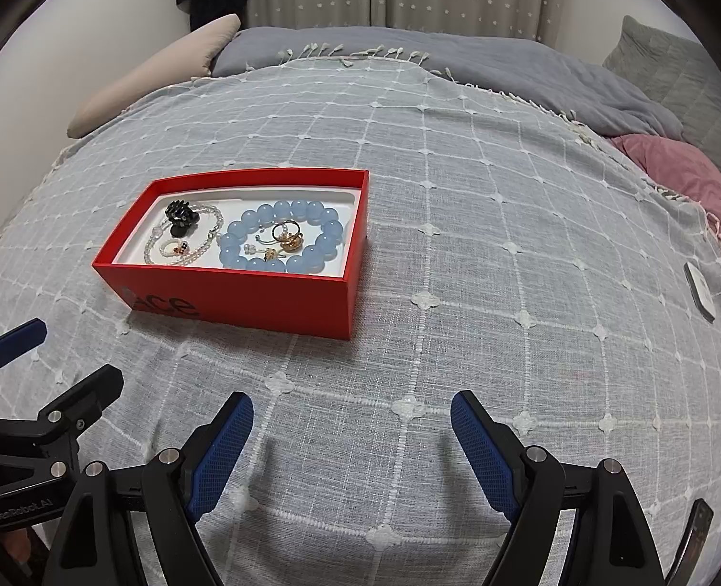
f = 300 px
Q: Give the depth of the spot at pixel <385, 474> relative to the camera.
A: 125 millimetres from the camera.
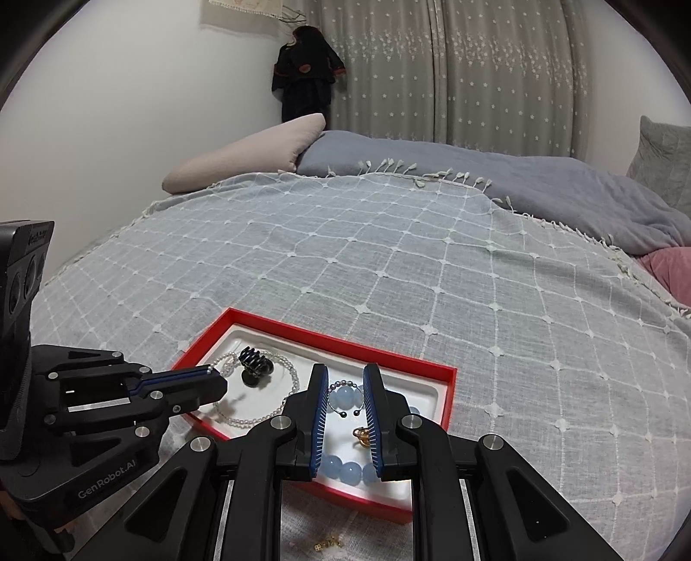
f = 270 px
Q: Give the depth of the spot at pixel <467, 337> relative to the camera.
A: 243 millimetres from the camera.
